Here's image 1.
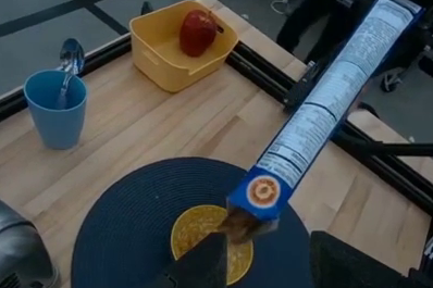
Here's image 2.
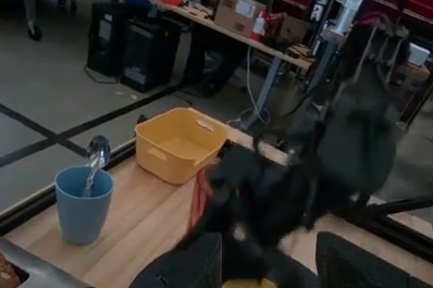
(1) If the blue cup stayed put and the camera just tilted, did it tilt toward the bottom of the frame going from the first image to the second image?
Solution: No
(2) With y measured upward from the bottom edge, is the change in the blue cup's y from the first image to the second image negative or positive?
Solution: Negative
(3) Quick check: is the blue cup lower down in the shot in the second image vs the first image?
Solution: Yes
